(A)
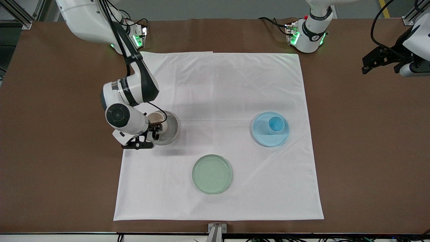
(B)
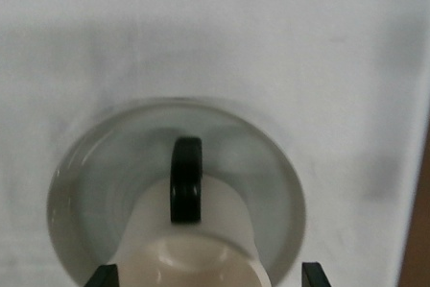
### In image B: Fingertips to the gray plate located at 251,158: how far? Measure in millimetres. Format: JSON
{"result_mm": 110}

